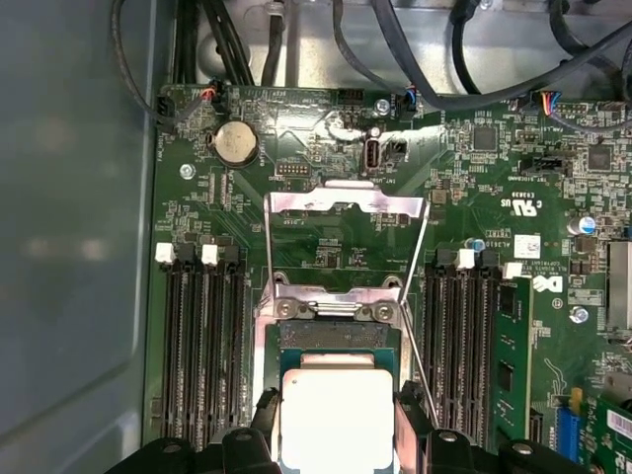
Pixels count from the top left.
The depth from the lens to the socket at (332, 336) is 159 millimeters.
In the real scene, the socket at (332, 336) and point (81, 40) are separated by 142 millimeters, point to point.
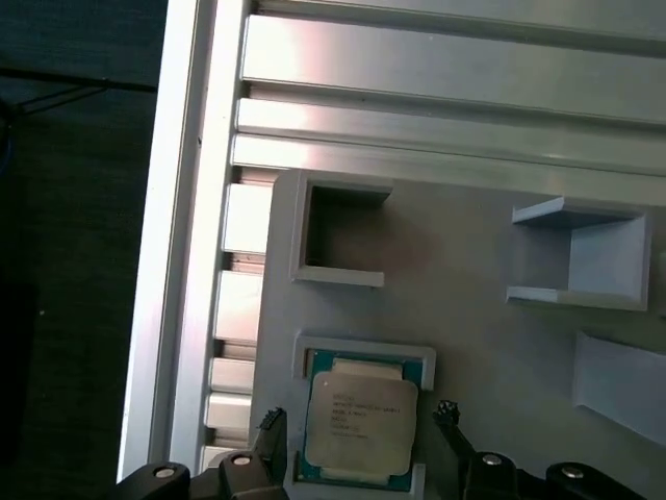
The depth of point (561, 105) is 190 millimeters.
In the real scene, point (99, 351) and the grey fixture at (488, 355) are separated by 1051 millimeters, point to point.
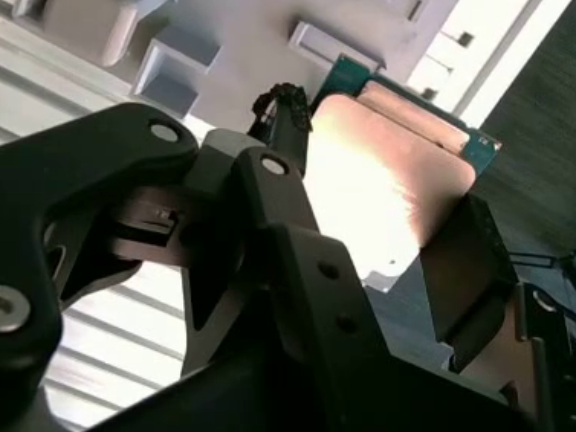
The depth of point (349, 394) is 70 millimeters.
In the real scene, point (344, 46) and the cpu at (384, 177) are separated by 219 millimeters, point to point.
